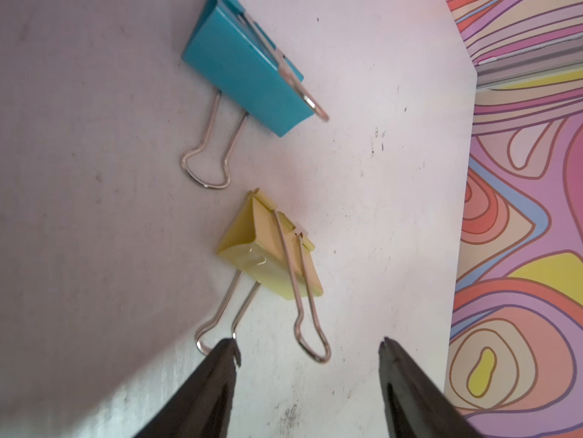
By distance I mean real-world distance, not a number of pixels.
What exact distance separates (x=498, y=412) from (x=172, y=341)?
59.0cm

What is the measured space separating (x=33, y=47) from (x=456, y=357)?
0.640 meters

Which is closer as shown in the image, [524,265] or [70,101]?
[70,101]

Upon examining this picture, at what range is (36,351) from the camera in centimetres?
7.8

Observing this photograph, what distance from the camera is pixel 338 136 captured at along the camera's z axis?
0.162 metres

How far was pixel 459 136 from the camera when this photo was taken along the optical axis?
0.352 m

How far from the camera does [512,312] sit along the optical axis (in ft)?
1.331

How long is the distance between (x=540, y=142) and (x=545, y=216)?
4.59 inches

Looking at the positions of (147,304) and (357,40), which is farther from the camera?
(357,40)

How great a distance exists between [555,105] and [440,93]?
27.1cm

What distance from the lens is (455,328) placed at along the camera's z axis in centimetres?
47.3

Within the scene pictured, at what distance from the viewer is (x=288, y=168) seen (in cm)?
13.5

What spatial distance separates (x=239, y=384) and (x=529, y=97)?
0.589 meters

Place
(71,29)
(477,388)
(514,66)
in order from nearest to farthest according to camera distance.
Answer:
(71,29) → (514,66) → (477,388)

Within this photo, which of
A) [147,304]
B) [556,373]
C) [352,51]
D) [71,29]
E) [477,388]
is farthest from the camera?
[477,388]

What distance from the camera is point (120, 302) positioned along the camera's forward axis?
9.0 centimetres

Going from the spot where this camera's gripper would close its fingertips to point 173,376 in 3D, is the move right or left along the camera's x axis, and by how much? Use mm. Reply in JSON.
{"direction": "left", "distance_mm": 54}

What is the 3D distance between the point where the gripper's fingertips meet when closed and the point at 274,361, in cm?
5.6

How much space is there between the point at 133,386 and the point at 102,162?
0.251 feet

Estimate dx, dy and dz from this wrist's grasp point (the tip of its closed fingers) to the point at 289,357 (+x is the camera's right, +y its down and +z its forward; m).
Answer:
(-0.007, 0.029, 0.054)

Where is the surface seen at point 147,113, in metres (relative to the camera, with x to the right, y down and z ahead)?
(-0.051, -0.035, 0.090)

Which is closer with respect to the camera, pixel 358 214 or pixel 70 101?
pixel 70 101

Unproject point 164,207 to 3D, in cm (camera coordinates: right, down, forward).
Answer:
(-4.8, -0.4, 9.7)

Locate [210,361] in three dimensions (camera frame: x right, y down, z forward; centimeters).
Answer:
(-2.7, 4.4, 8.4)

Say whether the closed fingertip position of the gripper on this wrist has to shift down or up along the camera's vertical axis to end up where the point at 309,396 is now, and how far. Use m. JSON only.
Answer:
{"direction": "down", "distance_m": 0.063}

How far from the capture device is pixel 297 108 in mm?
107

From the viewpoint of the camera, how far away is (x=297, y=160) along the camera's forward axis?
13.9cm
